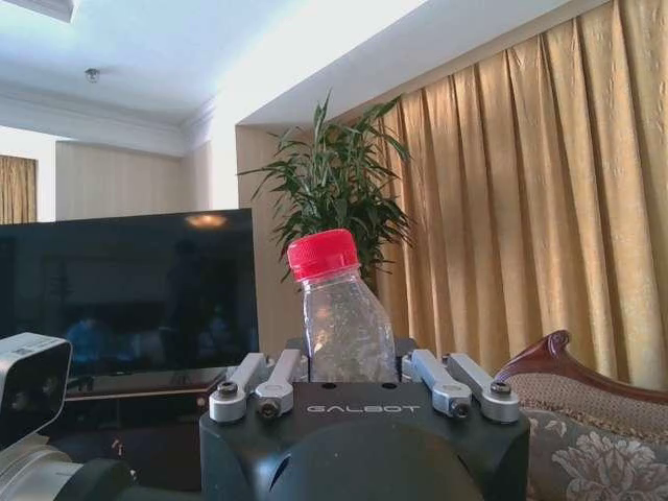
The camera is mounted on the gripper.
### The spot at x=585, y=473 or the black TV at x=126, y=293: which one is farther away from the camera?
the black TV at x=126, y=293

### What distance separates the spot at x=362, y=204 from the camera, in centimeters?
~209.8 cm

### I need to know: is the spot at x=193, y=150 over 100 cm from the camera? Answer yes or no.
yes

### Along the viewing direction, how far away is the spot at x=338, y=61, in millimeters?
~2093 mm

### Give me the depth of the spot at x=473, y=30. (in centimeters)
~193.7 cm

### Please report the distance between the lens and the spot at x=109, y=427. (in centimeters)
~212.8 cm

